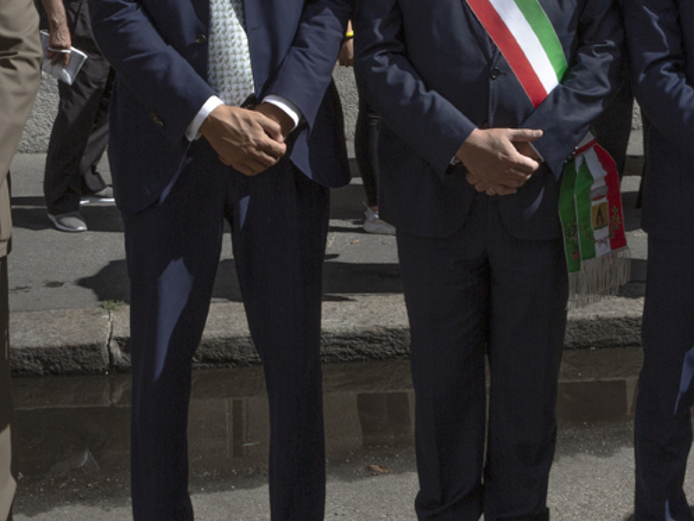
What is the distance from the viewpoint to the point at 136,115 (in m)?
3.29

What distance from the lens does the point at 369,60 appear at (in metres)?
3.27

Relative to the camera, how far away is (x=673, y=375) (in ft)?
11.0

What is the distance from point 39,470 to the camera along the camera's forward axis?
436cm

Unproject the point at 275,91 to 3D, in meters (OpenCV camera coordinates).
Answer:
(-0.16, -0.39, 3.20)

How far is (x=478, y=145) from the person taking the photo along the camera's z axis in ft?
10.2

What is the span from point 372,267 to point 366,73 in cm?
291

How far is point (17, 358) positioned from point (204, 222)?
209 centimetres

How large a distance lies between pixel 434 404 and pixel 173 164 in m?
0.85

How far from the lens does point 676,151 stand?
3.27m

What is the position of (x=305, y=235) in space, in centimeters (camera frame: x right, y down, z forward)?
(-10, -6, 335)

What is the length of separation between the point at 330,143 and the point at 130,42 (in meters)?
0.54

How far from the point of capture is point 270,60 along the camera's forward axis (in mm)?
3272

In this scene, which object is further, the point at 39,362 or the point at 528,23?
the point at 39,362

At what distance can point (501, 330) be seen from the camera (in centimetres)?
336

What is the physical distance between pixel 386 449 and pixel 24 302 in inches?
75.1

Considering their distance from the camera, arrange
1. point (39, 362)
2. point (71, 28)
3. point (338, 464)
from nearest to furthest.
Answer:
point (338, 464) < point (39, 362) < point (71, 28)

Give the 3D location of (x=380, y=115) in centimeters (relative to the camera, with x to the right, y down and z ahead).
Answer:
(8, -34, 329)

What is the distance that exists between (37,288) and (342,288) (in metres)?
1.26

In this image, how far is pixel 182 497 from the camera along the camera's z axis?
11.3 ft

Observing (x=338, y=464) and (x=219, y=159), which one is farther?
(x=338, y=464)

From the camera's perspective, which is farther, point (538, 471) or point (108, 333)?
point (108, 333)

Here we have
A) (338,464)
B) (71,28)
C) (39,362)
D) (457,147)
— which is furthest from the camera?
(71,28)
